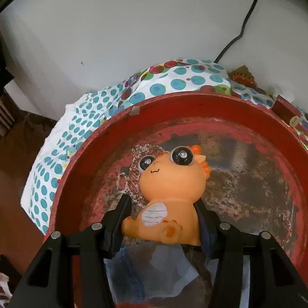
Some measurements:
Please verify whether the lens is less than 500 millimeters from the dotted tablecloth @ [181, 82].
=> Yes
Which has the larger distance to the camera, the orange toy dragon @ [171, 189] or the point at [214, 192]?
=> point at [214, 192]
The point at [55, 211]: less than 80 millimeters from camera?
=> No
